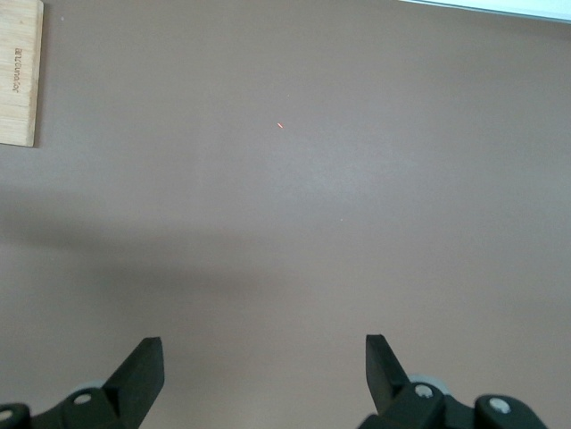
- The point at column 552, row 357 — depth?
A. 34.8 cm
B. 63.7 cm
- B. 63.7 cm
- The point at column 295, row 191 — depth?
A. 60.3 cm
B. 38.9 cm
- A. 60.3 cm
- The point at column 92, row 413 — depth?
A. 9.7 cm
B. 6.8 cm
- A. 9.7 cm
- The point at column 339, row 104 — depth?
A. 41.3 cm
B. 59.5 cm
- B. 59.5 cm
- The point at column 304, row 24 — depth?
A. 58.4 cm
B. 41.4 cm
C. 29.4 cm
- A. 58.4 cm
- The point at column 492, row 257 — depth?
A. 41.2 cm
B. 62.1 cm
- B. 62.1 cm
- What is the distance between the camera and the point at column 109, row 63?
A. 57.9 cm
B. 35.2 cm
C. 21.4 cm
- A. 57.9 cm
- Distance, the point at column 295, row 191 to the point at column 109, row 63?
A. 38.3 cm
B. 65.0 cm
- A. 38.3 cm
